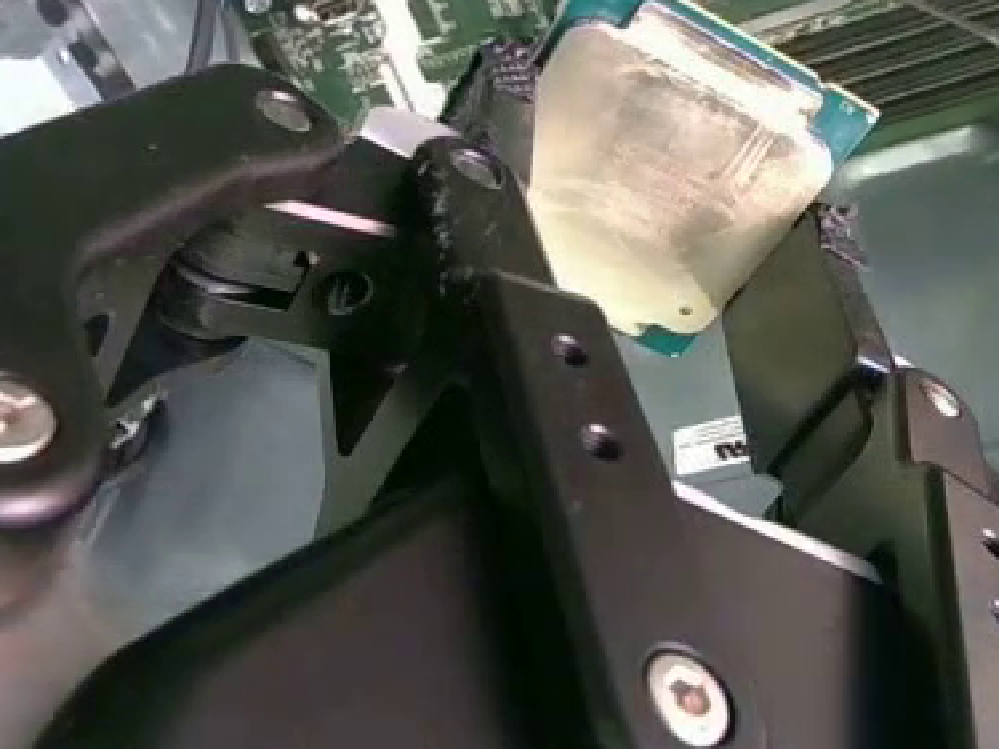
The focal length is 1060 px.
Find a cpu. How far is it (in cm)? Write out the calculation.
Position in the image: (680, 182)
Edge pixels: (534, 96), (779, 236)
Apparent size = √((779 - 534)² + (236 - 96)²) = 282 px
True size ≈ 4.1 cm
Depth = focal length · true size / apparent size = 1060 · 4.1 / 282 = 15.4 cm
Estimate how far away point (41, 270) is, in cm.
7.2
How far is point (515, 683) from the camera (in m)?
0.07
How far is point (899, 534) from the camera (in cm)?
9.7
